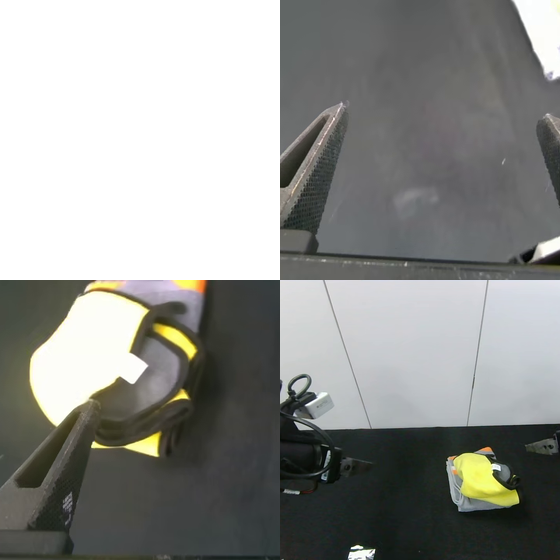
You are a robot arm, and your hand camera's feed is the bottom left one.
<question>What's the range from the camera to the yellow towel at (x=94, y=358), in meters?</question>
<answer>Looks like 0.251 m.</answer>
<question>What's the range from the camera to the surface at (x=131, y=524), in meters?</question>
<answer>Looks like 0.351 m.</answer>
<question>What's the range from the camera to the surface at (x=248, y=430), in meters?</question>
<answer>Looks like 0.312 m.</answer>
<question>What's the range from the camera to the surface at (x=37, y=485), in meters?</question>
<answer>Looks like 0.089 m.</answer>
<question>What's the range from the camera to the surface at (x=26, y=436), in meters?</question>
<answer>Looks like 0.400 m.</answer>
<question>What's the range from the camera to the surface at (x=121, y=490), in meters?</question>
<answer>Looks like 0.356 m.</answer>
